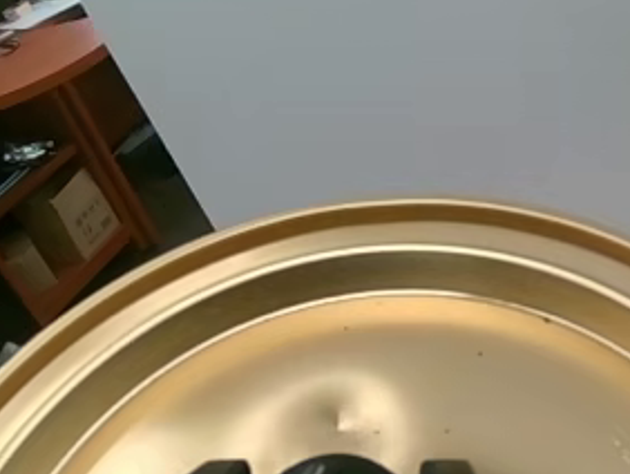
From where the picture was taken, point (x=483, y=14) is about 41 cm away.
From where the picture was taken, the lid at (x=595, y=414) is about 15 cm away.
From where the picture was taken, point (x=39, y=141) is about 237 cm away.
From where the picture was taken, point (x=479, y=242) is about 17 cm away.
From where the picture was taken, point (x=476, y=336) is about 16 cm away.
